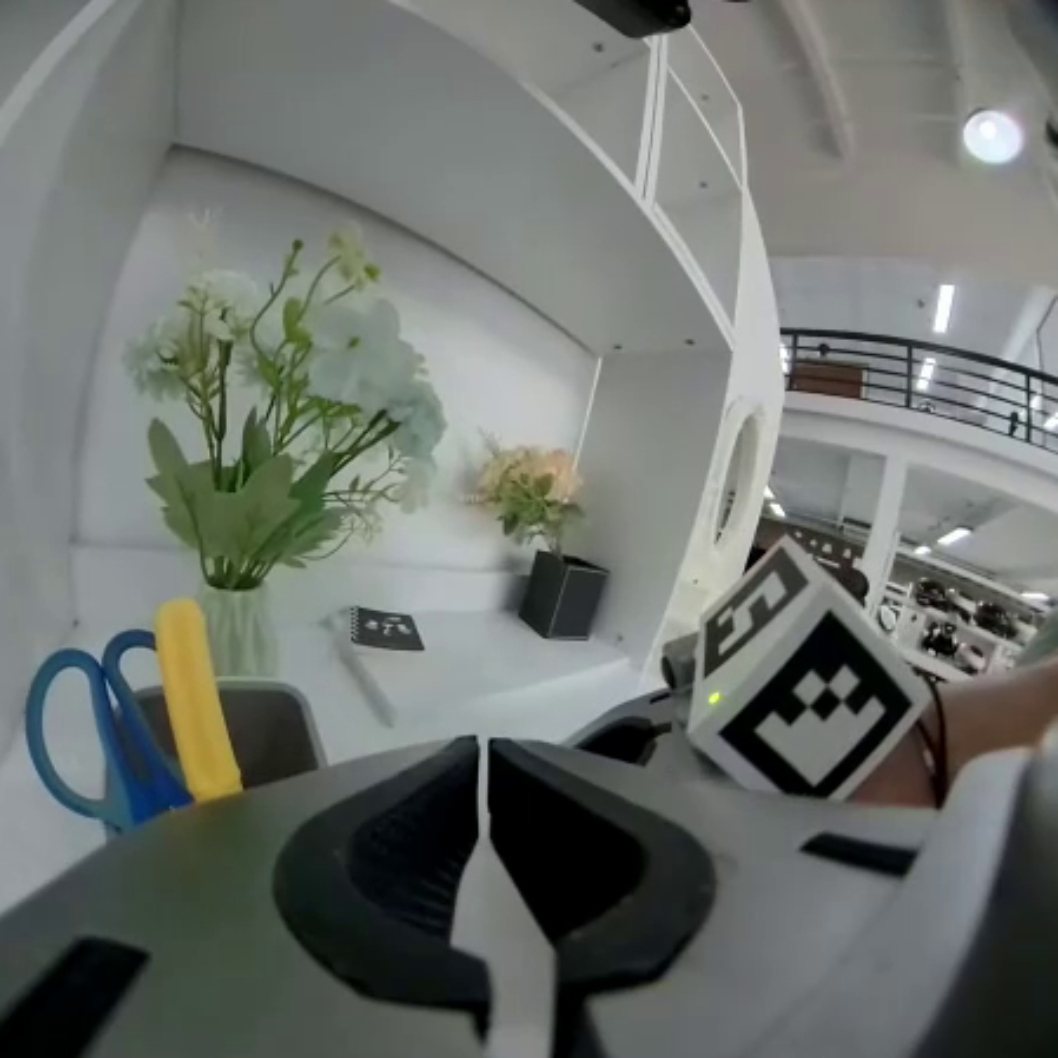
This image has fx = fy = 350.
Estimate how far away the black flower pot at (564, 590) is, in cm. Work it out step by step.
True span ~ 11.6 cm
Edge pixels: (526, 587), (596, 608)
Apparent span = sqrt((596 - 526)**2 + (608 - 587)**2) = 73 px
Distance = focal length * true span / apparent span = 350 * 11.6 / 73 = 55.6 cm
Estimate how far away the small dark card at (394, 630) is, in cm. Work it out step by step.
True span ~ 7.6 cm
Edge pixels: (352, 625), (418, 633)
Apparent span = sqrt((418 - 352)**2 + (633 - 625)**2) = 66 px
Distance = focal length * true span / apparent span = 350 * 7.6 / 66 = 40.3 cm
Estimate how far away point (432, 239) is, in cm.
35.0
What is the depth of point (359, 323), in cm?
11.6
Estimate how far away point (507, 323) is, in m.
0.47
